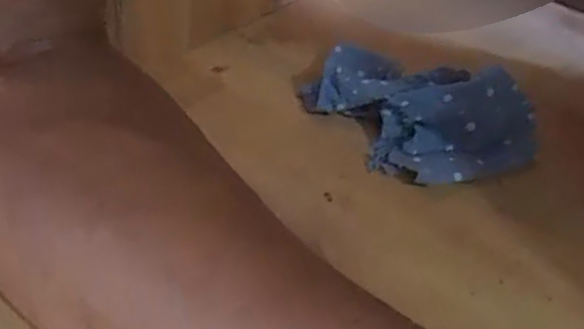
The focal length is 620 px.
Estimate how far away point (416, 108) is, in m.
0.483
